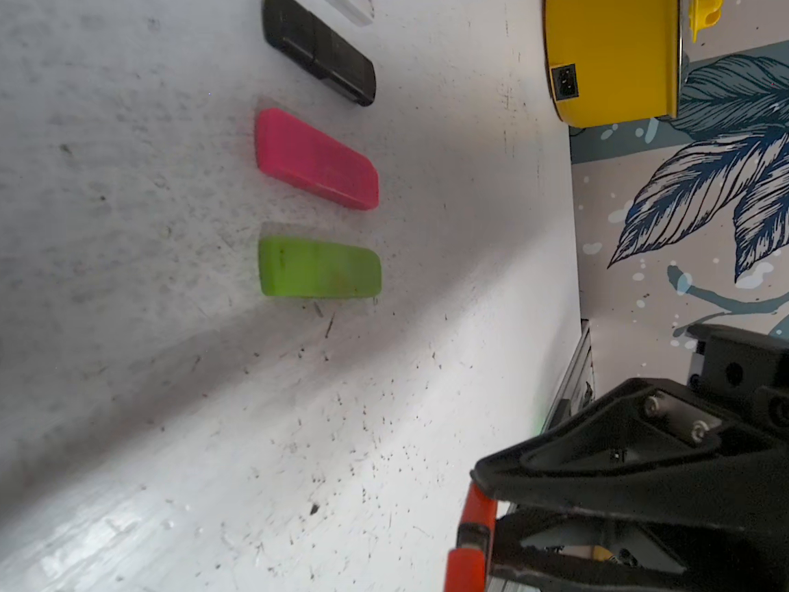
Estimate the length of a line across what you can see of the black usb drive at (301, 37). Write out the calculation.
Physical span ≈ 4.9 cm
Opposite edges: (263, 7), (374, 93)
Span in the image = √((374 − 263)² + (93 − 7)²) = 140 px
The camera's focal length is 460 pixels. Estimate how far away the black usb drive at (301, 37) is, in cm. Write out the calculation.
Distance = focal length × physical span ÷ span in the image = 460 × 4.9 ÷ 140 = 16.1 cm
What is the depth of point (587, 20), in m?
0.43
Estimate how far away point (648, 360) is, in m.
0.71
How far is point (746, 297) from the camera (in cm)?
61.4
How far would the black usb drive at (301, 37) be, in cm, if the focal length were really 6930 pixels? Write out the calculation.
Distance = focal length × physical span ÷ span in the image = 6930 × 4.9 ÷ 140 = 242.6 cm
